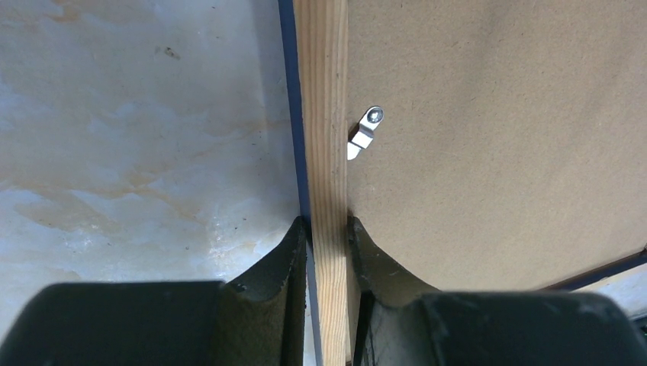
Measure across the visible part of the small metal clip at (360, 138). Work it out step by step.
Real span ≈ 2.3 cm
Edge pixels: (347, 157), (381, 108)
Apparent span = √((381 - 347)² + (157 - 108)²) = 60 px
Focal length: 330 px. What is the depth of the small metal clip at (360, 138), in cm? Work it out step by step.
Depth = focal length · real span / apparent span = 330 · 2.3 / 60 = 12.6 cm
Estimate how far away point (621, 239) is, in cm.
27.2
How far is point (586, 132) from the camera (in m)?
0.174
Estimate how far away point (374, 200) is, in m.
0.154
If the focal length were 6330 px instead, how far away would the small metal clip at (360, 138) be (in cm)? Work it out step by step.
Depth = focal length · real span / apparent span = 6330 · 2.3 / 60 = 242.6 cm
